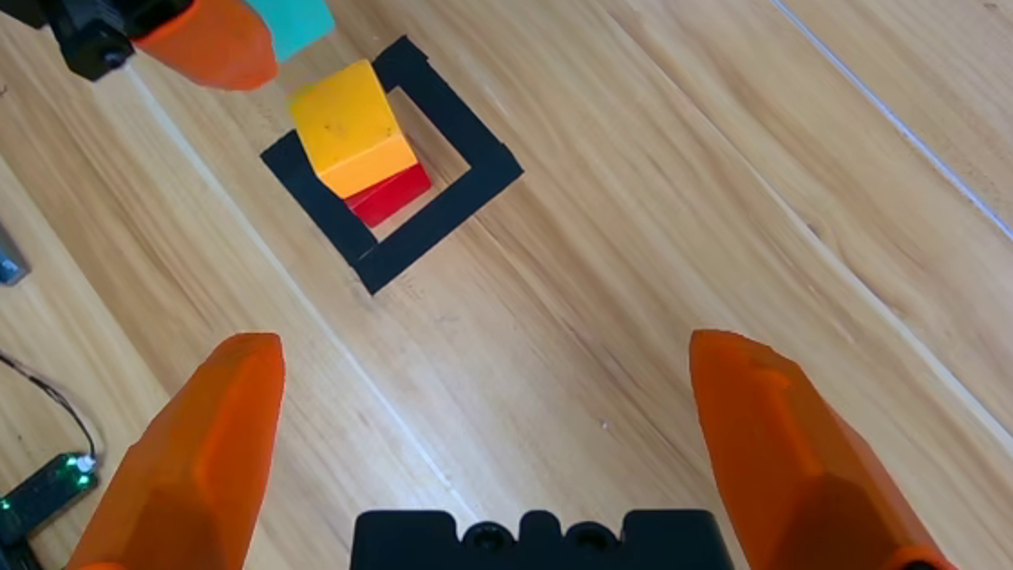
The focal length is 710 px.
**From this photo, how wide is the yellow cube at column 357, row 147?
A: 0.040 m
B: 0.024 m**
A

